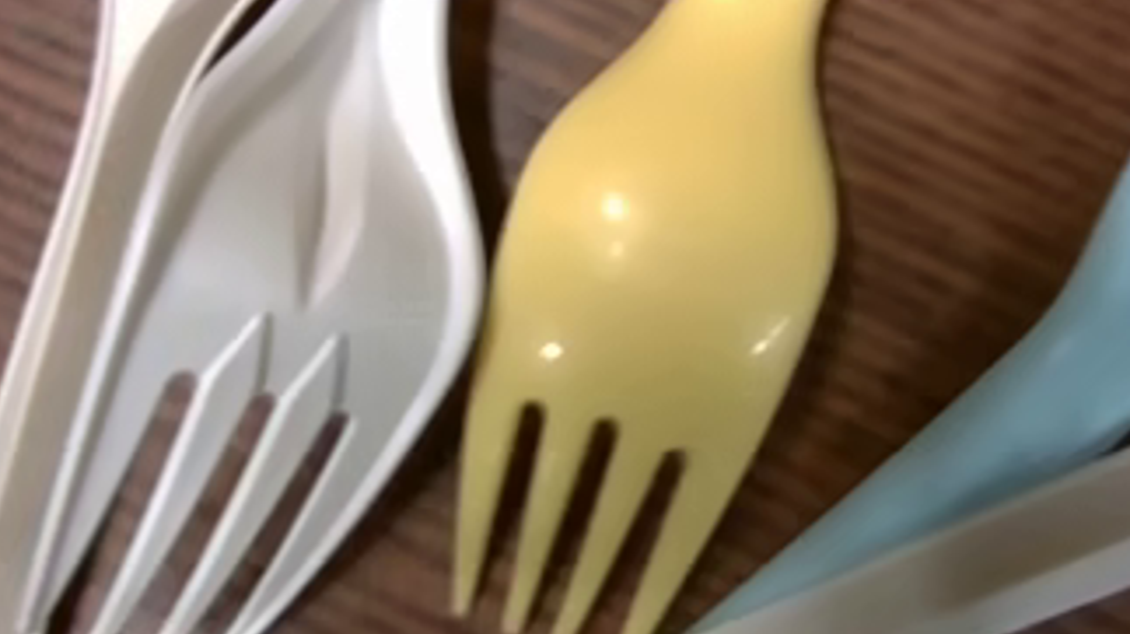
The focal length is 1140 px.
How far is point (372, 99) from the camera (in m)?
0.09
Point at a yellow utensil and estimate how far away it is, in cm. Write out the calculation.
Position in the image: (669, 232)
Edges: (534, 158), (835, 249)
Size in pixels = √((835 − 534)² + (249 − 158)²) = 314 px
Physical size ≈ 2.6 cm
Distance = focal length × physical size ÷ size in pixels = 1140 × 2.6 ÷ 314 = 9.4 cm
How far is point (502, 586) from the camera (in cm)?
10.8
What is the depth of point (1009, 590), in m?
0.10
